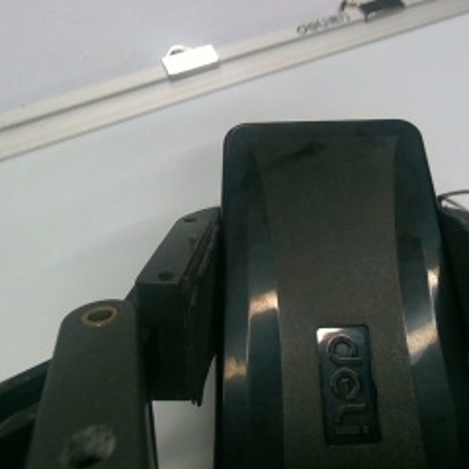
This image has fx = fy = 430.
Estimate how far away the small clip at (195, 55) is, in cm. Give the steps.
Physical span ≈ 1.9 cm
Edges: (162, 65), (215, 50)
Span in the image = sqrt((215 - 162)^2 + (65 - 50)^2) = 55 px
Distance from the camera = focal length * physical span / span in the image = 430 * 1.9 / 55 = 14.9 cm
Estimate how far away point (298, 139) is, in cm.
9.3
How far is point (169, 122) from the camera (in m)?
0.139
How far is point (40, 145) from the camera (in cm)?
13.1
